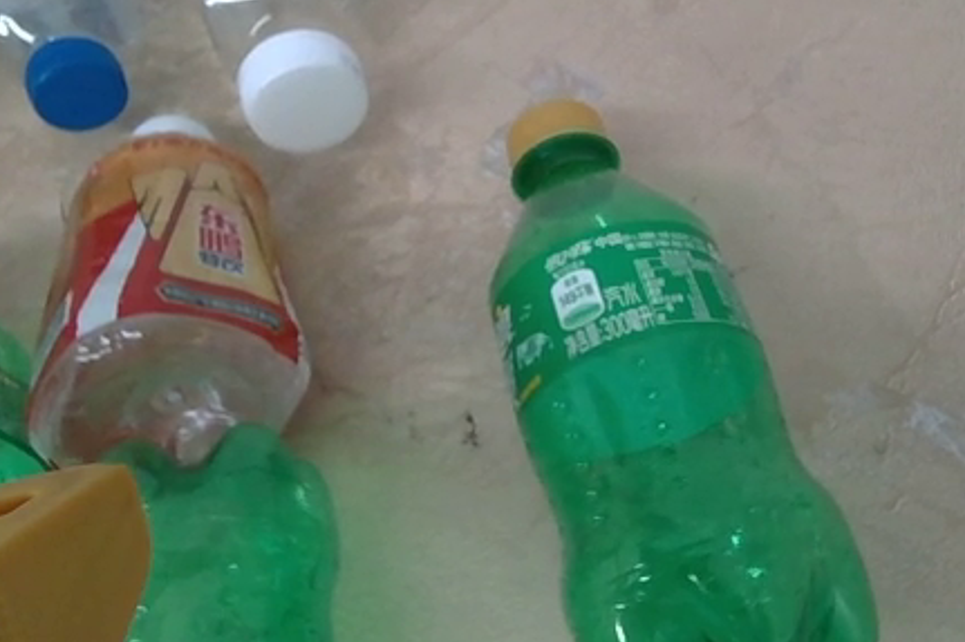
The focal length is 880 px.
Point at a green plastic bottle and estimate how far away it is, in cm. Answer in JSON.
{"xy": [715, 578], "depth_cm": 16.5}
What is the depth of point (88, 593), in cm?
8.5
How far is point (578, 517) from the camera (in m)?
0.18
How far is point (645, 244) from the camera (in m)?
0.20
